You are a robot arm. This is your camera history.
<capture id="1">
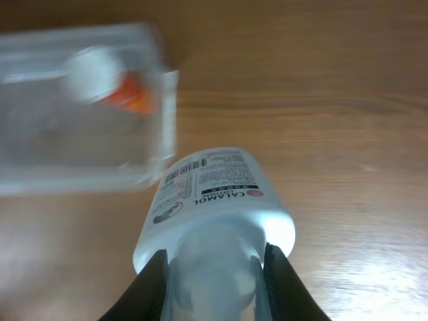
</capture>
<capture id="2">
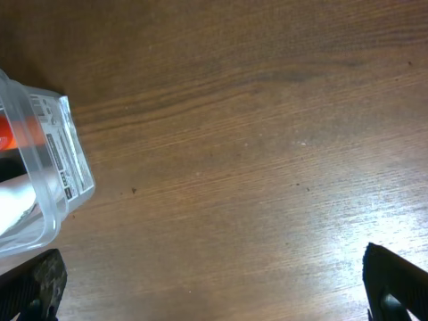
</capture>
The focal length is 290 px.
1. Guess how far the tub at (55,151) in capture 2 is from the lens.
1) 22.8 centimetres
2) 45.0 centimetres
1) 22.8 centimetres
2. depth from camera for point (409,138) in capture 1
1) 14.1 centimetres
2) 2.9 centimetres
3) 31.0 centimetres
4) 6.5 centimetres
3) 31.0 centimetres
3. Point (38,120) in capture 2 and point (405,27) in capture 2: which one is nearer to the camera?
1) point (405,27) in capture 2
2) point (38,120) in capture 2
2) point (38,120) in capture 2
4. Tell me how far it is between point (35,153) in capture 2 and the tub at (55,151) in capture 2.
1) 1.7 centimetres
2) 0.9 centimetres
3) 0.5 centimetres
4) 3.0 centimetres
4) 3.0 centimetres
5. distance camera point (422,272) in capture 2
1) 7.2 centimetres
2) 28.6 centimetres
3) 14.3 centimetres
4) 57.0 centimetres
1) 7.2 centimetres
